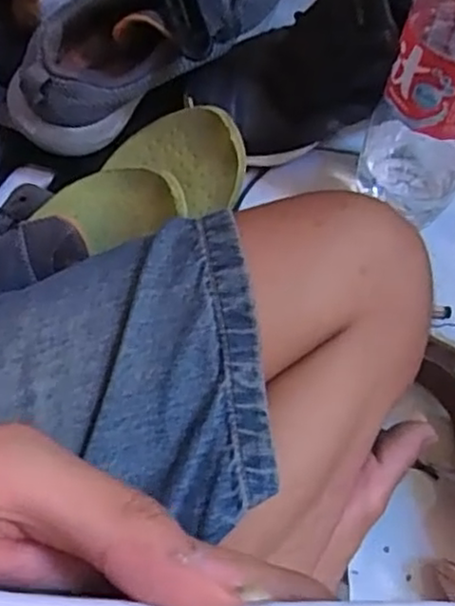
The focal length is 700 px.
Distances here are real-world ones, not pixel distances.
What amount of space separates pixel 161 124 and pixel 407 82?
175 millimetres

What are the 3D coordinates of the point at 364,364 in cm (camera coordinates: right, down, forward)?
(7.6, 3.4, 38.8)

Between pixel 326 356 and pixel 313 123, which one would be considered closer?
pixel 326 356

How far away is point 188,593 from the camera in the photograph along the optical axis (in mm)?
141

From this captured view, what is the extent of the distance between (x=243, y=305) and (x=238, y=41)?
0.348 metres

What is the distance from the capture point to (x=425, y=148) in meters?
0.618

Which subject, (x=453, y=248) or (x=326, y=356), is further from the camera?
(x=453, y=248)

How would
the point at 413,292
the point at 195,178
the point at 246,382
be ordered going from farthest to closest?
the point at 195,178 → the point at 413,292 → the point at 246,382

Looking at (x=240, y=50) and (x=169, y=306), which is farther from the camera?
(x=240, y=50)

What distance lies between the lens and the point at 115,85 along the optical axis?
0.537 metres

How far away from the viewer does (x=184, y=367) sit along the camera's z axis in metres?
0.361

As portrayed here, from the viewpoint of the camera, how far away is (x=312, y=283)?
1.268ft

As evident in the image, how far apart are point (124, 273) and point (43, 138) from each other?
0.833 ft

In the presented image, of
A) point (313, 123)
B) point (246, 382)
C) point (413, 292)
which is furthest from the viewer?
point (313, 123)

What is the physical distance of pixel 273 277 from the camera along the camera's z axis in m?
0.395

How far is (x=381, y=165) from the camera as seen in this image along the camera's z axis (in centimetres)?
62.0

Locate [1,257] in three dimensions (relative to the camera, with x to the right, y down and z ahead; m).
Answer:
(-0.156, -0.031, 0.482)

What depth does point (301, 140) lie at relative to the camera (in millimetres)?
603

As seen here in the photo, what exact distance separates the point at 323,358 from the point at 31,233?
22.2 cm

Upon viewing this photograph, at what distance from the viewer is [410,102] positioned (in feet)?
1.622

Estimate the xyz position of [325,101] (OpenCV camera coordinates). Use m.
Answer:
(0.079, -0.164, 0.563)

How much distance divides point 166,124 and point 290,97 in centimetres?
14.4

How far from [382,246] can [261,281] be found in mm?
70
